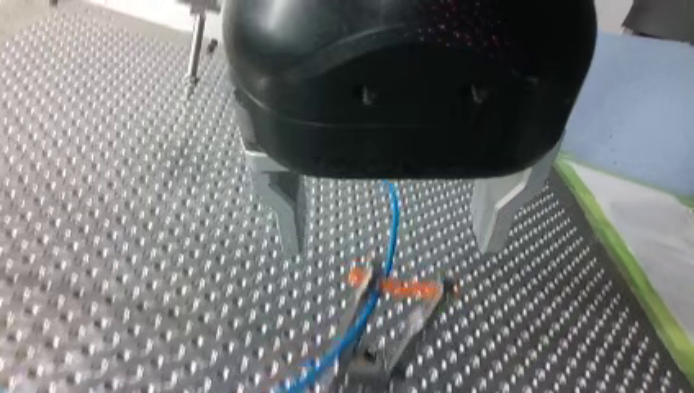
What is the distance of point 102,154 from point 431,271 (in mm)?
321

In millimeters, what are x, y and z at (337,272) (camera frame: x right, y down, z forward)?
(-13, 52, 427)

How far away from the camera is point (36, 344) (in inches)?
11.46

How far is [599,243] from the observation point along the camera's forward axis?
641 millimetres

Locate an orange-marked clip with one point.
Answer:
(416, 323)

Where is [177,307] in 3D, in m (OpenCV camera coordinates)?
(-0.121, 0.066, 0.345)

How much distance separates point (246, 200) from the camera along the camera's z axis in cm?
46.7

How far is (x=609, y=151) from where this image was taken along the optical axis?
0.93 meters

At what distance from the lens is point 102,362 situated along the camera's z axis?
0.971ft

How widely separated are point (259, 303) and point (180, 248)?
0.259 feet

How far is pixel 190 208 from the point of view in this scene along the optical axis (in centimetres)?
43.0

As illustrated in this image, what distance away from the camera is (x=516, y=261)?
1.765 ft

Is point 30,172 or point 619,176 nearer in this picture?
point 30,172

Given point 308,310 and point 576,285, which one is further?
point 576,285

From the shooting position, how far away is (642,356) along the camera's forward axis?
1.564ft

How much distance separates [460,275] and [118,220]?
30.7 centimetres

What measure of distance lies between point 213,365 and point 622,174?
872 millimetres

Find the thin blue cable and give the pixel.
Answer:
(328, 357)

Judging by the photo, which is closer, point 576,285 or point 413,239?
point 413,239
